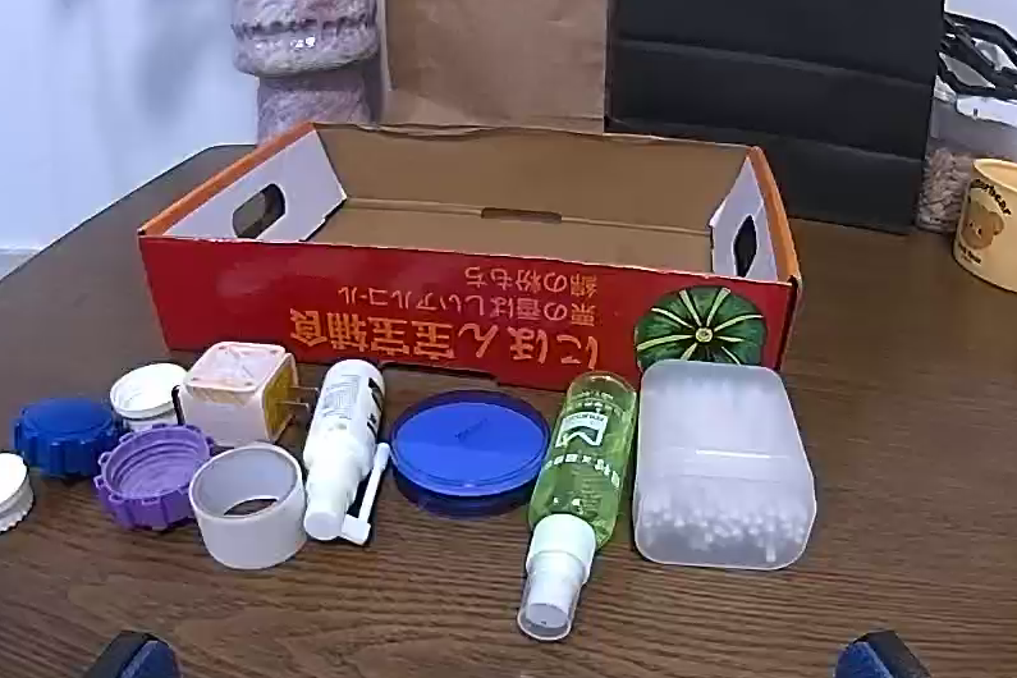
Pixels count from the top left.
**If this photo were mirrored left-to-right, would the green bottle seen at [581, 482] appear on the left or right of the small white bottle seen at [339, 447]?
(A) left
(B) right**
(A) left

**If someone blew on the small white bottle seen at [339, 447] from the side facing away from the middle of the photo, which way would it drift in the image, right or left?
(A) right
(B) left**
(A) right

